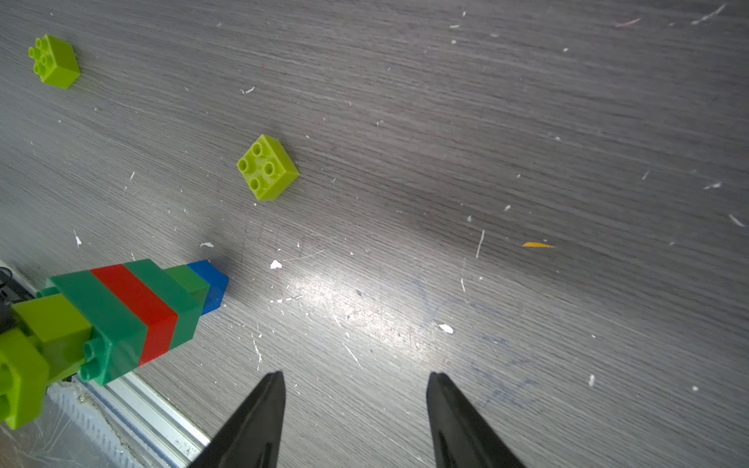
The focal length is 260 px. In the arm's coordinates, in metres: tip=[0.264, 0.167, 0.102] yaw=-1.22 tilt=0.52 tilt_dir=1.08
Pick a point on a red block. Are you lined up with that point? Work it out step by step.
Red block: pixel (133, 307)
Spot straight below the gripper: (412, 304)
Error right in the image ≈ -0.166 m
Error up in the image ≈ 0.001 m
Image right, in the arm's axes = (cos(yaw), sin(yaw)) = (cos(-1.22), sin(-1.22)) = (0.344, -0.939)
Image up, in the arm's axes = (-sin(yaw), cos(yaw)) = (0.939, 0.344)
Move = error right × image right + error up × image up = -0.166 × (0.344, -0.939) + 0.001 × (0.939, 0.344) = (-0.056, 0.156) m
New position = tip + move = (0.264, 0.167) + (-0.056, 0.156) = (0.208, 0.323) m
Distance to move = √((-0.056)² + 0.156²) = 0.166 m
Lined up (within 0.02 m)? 0.166 ≥ 0.02, so no
